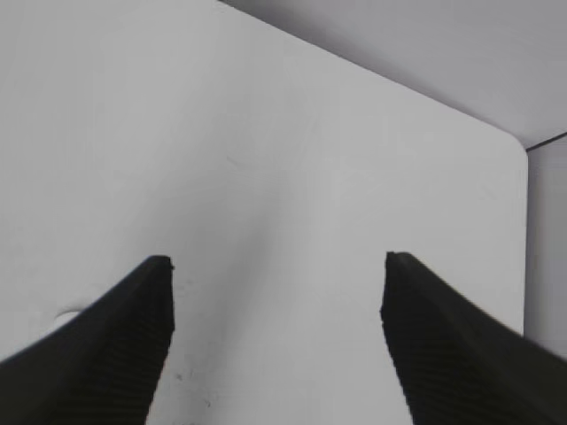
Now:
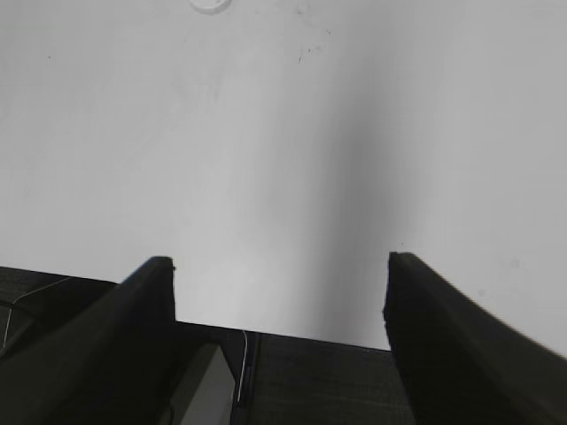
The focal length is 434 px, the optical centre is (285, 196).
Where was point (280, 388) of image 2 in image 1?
out of view
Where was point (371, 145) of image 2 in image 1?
out of view
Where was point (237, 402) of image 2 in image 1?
out of view
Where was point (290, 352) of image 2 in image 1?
out of view
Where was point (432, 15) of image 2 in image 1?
[331, 386]
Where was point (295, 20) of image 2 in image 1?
[179, 381]
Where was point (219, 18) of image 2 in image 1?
hidden
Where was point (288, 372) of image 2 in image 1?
out of view
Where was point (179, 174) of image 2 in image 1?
out of view
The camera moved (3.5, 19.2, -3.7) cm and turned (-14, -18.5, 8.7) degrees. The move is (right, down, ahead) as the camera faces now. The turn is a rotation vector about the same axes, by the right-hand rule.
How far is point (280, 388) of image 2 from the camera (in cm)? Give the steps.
In image 1: out of view, so can't triangulate
Depth by eye ~ 111.3 cm
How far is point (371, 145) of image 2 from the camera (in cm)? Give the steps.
In image 1: out of view, so can't triangulate
Depth by eye ~ 35.2 cm
